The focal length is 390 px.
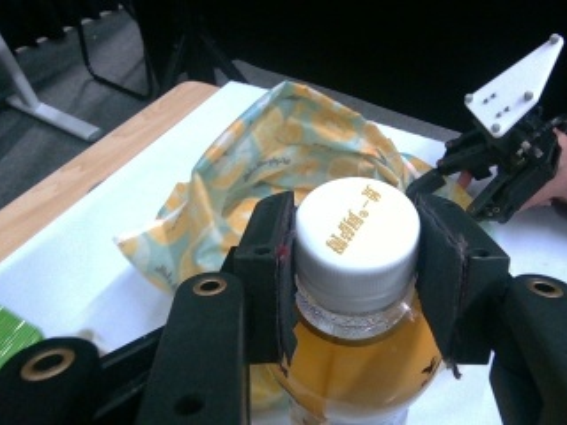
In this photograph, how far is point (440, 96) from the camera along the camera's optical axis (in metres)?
1.300

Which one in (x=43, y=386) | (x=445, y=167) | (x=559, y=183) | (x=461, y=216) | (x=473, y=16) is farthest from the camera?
(x=473, y=16)

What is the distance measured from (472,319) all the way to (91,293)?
0.351 m

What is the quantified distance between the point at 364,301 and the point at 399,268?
0.012 meters

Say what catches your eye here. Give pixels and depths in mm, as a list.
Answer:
- white cap [357,229]: 92 mm

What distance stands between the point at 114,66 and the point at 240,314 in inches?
83.77

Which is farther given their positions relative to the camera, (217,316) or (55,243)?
(55,243)

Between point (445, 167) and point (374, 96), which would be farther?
point (374, 96)

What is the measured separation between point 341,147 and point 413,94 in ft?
3.687

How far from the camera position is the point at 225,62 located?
1469mm

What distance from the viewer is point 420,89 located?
1.321m

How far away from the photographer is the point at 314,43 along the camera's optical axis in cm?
143.3

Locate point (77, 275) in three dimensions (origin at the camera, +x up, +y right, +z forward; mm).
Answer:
(-57, -187, 368)

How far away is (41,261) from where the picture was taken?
1.250 ft

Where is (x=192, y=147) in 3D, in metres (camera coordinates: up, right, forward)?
(0.079, -0.111, 0.485)

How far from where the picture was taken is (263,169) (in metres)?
0.386

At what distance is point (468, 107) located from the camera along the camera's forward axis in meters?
0.319

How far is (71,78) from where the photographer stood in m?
1.836
